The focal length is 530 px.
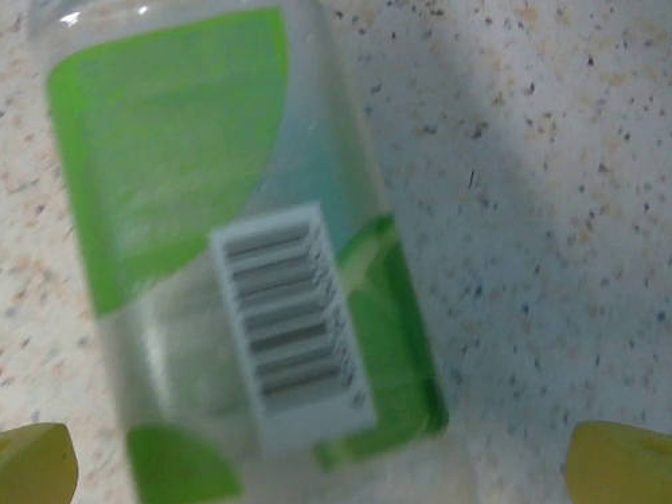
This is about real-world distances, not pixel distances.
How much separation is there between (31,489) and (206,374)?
35 millimetres

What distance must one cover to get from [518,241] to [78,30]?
11.3 cm

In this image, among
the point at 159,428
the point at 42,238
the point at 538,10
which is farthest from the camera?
the point at 538,10

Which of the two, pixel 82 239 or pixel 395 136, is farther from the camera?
pixel 395 136

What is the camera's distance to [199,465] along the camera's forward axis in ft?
0.242

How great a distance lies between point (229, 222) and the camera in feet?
0.252

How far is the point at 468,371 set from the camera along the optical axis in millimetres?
137

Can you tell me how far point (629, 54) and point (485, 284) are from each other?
8.0cm

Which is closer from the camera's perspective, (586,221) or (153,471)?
(153,471)

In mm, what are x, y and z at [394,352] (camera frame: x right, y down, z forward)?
(9, 15, 80)

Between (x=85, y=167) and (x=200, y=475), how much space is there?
0.049 m

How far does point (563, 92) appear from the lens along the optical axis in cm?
14.9

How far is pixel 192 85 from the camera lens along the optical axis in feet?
0.258

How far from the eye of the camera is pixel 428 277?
139 millimetres

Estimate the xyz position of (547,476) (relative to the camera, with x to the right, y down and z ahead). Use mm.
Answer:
(54, 57, 135)

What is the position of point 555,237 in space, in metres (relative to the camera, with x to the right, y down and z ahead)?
(0.059, -0.004, 0.144)

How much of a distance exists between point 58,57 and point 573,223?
128mm

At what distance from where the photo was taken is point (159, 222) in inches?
3.00

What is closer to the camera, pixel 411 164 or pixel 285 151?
pixel 285 151

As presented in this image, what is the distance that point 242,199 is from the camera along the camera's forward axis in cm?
7.8

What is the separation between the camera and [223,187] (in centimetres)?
7.7

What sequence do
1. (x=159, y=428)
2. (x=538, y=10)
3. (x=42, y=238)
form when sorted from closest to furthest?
1. (x=159, y=428)
2. (x=42, y=238)
3. (x=538, y=10)
